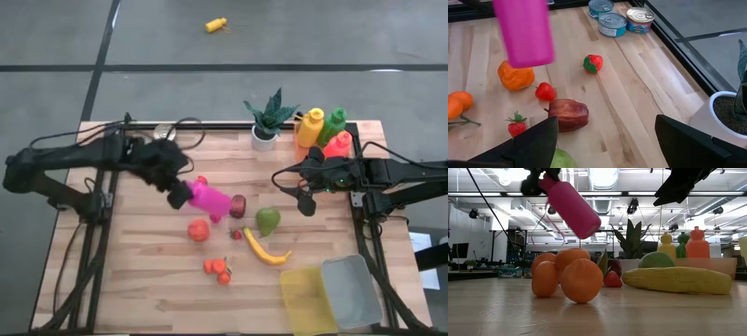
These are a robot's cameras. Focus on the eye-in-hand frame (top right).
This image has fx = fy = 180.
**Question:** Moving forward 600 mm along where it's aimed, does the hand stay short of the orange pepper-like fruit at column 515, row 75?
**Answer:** no

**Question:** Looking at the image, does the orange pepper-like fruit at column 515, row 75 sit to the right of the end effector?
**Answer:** no

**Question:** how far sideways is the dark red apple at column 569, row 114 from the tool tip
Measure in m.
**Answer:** left: 0.055 m

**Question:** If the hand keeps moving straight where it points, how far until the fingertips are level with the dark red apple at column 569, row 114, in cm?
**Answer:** 18.0 cm

